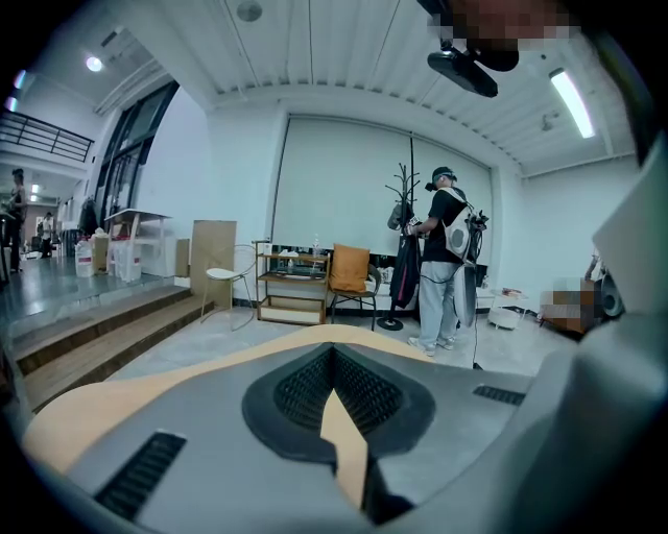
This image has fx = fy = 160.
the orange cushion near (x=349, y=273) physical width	36 cm
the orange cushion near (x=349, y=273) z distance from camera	151 cm
